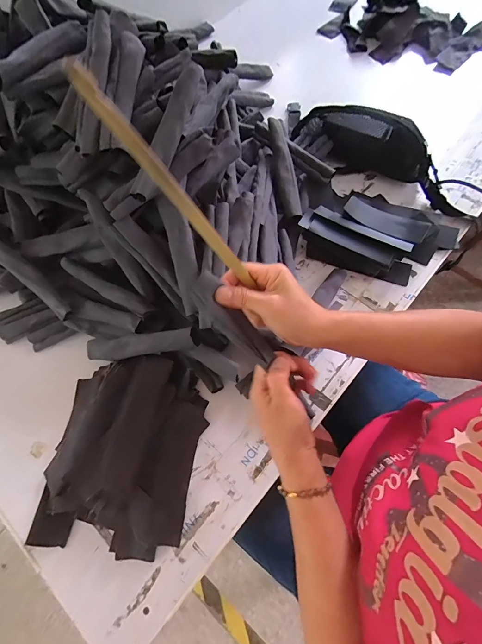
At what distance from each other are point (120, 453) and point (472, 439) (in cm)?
41.7

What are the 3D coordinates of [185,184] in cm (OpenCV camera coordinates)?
(-8.2, -20.3, 48.1)

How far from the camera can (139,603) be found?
42.3 cm

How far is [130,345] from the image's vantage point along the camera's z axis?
0.506 meters

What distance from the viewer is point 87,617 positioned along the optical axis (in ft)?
1.369

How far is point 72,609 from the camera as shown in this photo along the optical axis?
1.378 ft

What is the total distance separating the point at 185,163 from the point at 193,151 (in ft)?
0.064

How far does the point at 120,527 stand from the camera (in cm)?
43.7

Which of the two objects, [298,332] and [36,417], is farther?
[36,417]

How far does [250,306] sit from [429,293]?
136.6cm

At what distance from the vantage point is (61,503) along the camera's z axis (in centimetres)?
44.8

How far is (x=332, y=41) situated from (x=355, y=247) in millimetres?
683

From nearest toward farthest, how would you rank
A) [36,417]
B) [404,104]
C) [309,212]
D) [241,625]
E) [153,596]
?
[153,596] < [36,417] < [309,212] < [404,104] < [241,625]

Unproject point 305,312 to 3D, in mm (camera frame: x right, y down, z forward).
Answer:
(70, -10, 348)

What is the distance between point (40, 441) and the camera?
0.507 m

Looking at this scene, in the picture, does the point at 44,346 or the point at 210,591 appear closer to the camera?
the point at 44,346

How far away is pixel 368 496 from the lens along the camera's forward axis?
1.049 ft

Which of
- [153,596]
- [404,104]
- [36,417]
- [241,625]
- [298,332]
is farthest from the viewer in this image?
[241,625]

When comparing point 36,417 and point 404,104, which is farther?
point 404,104

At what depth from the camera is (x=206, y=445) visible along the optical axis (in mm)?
494

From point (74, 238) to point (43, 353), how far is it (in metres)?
0.210

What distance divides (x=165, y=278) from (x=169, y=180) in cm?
24.1

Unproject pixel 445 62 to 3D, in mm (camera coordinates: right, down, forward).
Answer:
(511, -647, 812)
